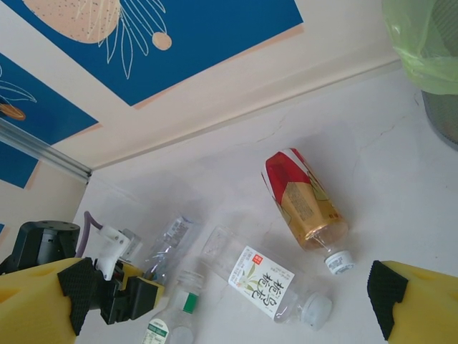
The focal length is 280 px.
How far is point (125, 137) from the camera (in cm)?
76.1
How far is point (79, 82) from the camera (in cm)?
60.2
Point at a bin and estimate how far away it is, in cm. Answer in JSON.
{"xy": [444, 118], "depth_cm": 31.9}
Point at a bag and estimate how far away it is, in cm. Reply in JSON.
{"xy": [422, 36], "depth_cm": 22.1}
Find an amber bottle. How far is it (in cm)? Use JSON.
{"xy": [304, 204], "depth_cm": 35.8}
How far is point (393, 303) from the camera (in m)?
0.081
